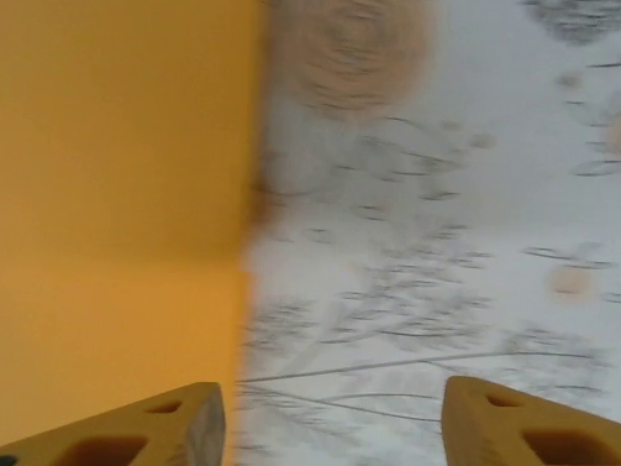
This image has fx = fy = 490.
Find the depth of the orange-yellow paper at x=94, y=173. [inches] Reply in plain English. The camera is 5.4 inches from the orange-yellow paper at x=94, y=173.
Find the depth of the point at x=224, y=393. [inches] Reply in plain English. The camera is 6.0 inches from the point at x=224, y=393.
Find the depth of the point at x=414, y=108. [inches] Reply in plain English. The camera is 5.0 inches from the point at x=414, y=108.
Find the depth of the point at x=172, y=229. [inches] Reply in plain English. The camera is 5.4 inches from the point at x=172, y=229.
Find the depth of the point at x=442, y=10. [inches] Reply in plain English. The camera is 4.8 inches from the point at x=442, y=10.
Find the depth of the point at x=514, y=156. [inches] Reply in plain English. The camera is 5.0 inches from the point at x=514, y=156.
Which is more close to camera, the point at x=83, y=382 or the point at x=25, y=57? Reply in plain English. The point at x=25, y=57 is closer to the camera.
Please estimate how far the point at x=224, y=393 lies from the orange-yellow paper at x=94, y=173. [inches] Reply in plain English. About 3.0 inches apart.
